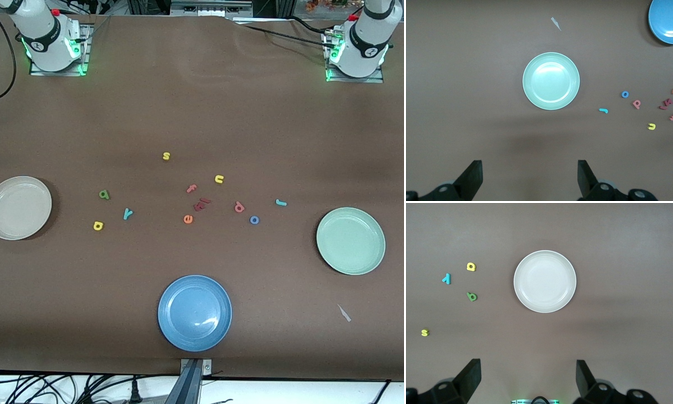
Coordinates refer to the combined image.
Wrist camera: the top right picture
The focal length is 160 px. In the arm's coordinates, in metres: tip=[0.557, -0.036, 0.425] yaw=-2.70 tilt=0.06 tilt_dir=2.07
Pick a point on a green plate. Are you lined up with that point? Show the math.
Green plate: pixel (550, 80)
Spot straight below the gripper: (537, 102)
Error right in the picture ≈ 0.048 m
Error up in the picture ≈ 0.075 m
Picture right, in the arm's axes = (cos(yaw), sin(yaw)) = (cos(-2.70), sin(-2.70)) = (-0.904, -0.427)
Picture up, in the arm's axes = (-sin(yaw), cos(yaw)) = (0.427, -0.904)
Move = error right · picture right + error up · picture up = 0.048 · (-0.904, -0.427) + 0.075 · (0.427, -0.904) = (-0.011, -0.088) m
Goal = tip + move = (0.557, -0.036) + (-0.011, -0.088) = (0.546, -0.124) m
Length of the move = √((-0.011)² + (-0.088)²) = 0.089 m
Lined up (within 0.02 m)? 0.089 ≥ 0.02, so no
